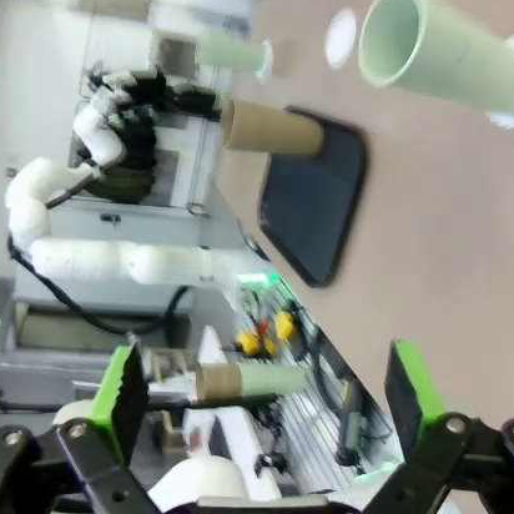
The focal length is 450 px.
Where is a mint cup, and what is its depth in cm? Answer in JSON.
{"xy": [422, 46], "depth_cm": 29.4}
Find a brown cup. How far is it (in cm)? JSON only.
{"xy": [253, 127], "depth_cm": 69.5}
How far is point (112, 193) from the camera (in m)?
4.20
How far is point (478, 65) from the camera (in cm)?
31.9
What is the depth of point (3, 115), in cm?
389.6
